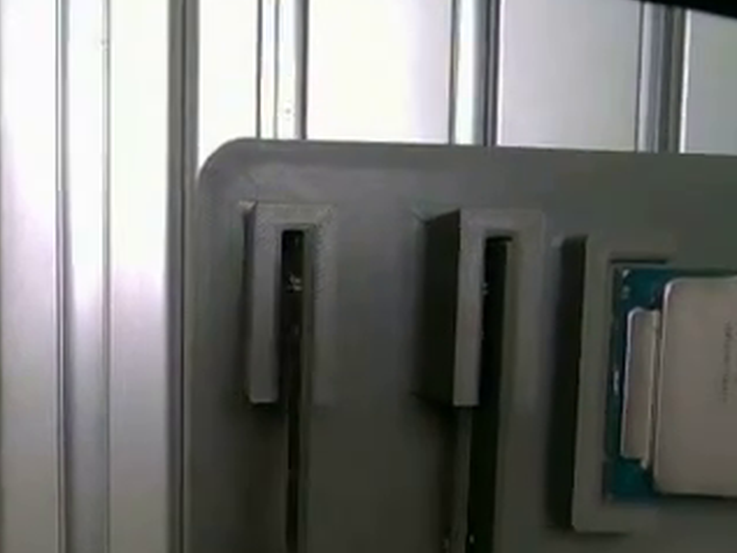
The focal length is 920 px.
From the viewpoint of this shot, is the holder near [373, 514] under 9 centimetres away?
[A] No [B] Yes

A

which one closer to camera, the surface at [645, 66] or the ram near [291, 444]?
[A] the surface at [645, 66] [B] the ram near [291, 444]

B

Please give distance of the surface at [645, 66] from the holder near [373, 514].
[A] 11 centimetres [B] 3 centimetres [C] 6 centimetres

A

How far into the scene is the surface at [261, 461], counting from the camera?
[A] 37 centimetres [B] 153 centimetres [C] 75 centimetres [D] 18 centimetres

D

For this image, determine the depth of the surface at [33, 224].
[A] 10 centimetres [B] 18 centimetres [C] 6 centimetres

B

Guess how far the surface at [66, 435] is from the lens.
[A] 9 centimetres [B] 18 centimetres

B

Determine whether the surface at [405, 47] is located at a distance greater than 29 centimetres from the camera.
[A] No [B] Yes

A

i need the depth for the surface at [103, 61]
[A] 19 centimetres [B] 11 centimetres [C] 3 centimetres [D] 6 centimetres

A

